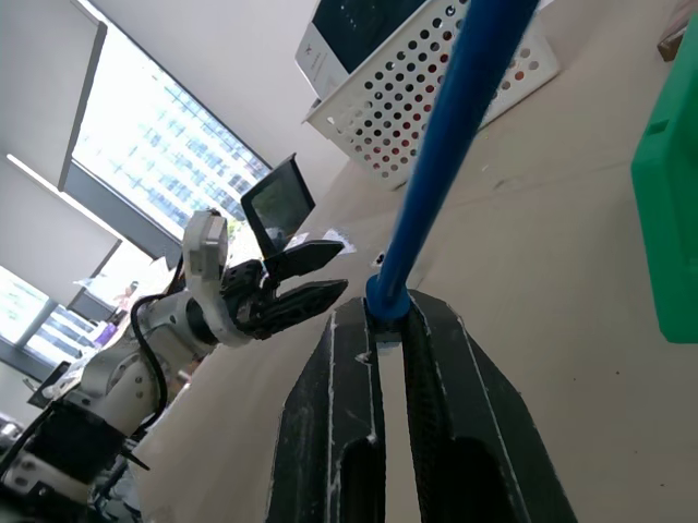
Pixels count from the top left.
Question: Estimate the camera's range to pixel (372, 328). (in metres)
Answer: The camera is 0.085 m from pixel (372, 328).

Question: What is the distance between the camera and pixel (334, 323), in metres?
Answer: I'd say 0.082 m.

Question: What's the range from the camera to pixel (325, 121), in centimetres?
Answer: Maybe 51.5 cm.

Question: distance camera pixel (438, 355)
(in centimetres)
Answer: Roughly 7.0 cm from the viewpoint.

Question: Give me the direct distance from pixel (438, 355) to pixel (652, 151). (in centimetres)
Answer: 11.7 cm or so.

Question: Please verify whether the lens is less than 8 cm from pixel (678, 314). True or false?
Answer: False

